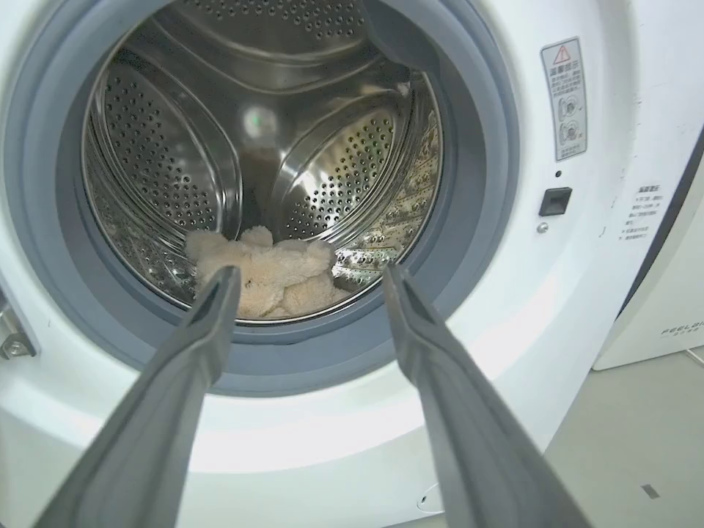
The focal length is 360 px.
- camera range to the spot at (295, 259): 44.2 centimeters
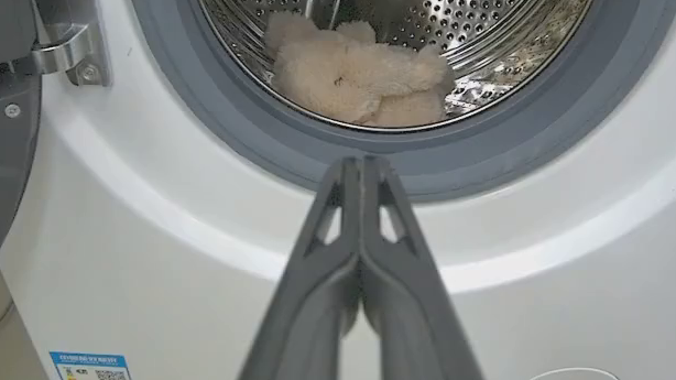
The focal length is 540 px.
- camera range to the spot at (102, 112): 37.9 centimeters
